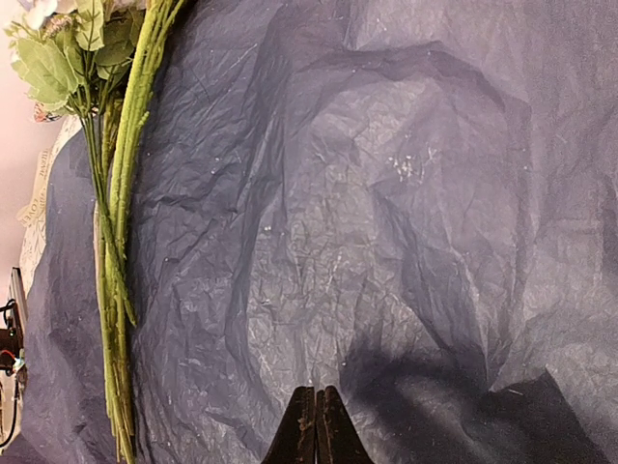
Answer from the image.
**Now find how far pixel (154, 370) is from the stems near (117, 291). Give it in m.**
0.056

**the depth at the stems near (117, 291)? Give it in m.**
0.181

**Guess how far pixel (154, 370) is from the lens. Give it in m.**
0.162

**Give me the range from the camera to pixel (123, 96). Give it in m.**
0.219

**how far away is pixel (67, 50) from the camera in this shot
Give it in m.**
0.163

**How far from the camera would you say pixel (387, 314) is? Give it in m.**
0.106

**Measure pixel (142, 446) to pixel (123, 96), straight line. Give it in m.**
0.253

